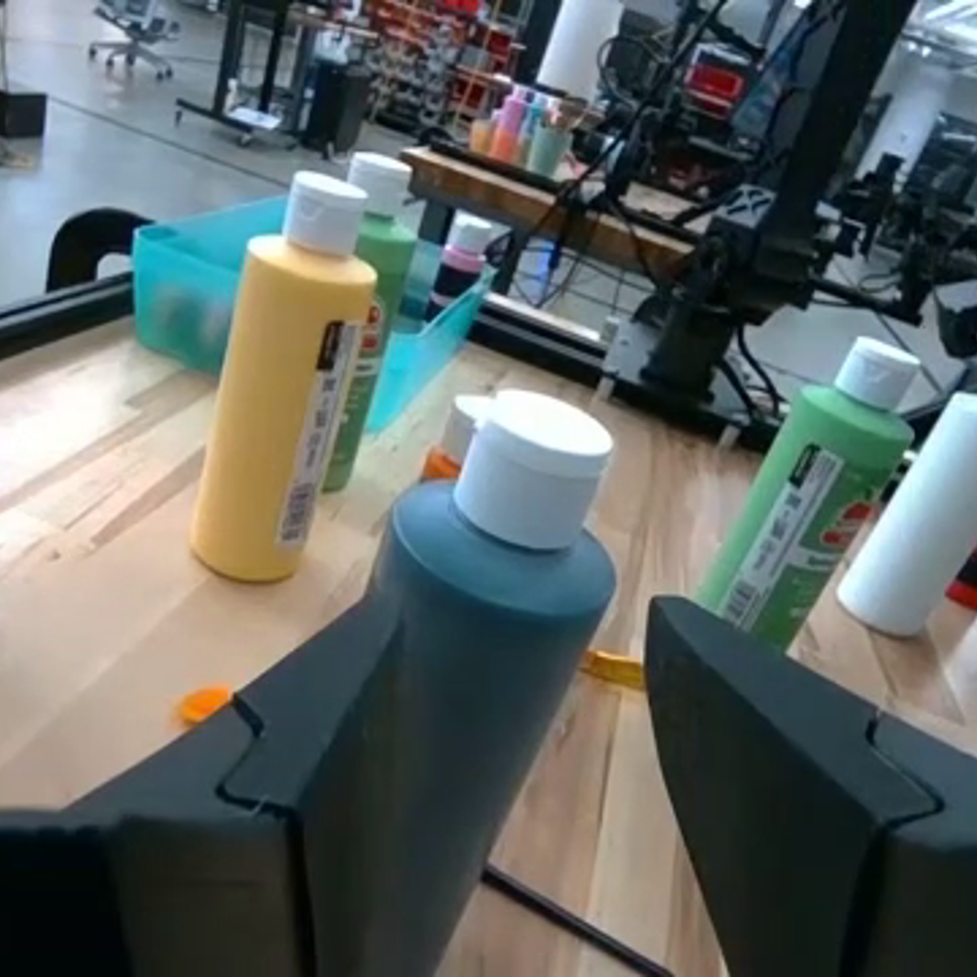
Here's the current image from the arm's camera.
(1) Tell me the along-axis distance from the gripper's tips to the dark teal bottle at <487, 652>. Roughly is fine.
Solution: The dark teal bottle at <487, 652>: 5 cm.
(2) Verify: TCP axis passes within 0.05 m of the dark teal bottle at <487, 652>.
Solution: yep
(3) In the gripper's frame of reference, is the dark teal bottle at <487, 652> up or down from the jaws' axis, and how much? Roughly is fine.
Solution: Shift 3 cm down.
